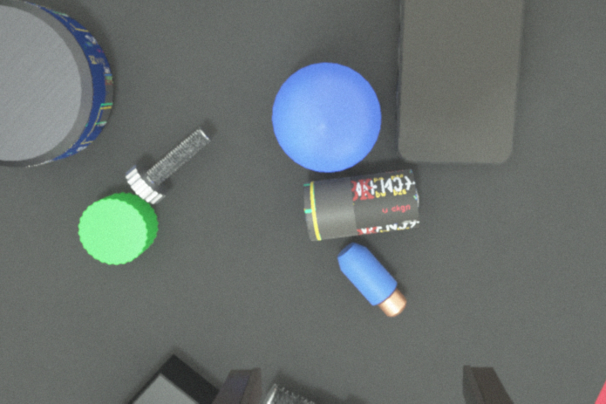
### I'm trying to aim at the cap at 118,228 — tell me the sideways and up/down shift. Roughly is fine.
0.14 meters to the left, 0.00 meters up.

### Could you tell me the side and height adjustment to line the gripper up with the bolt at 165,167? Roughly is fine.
0.11 meters to the left, 0.03 meters up.

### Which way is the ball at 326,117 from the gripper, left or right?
Left.

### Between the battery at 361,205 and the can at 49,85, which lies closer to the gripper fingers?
The battery.

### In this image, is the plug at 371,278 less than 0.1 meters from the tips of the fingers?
No.

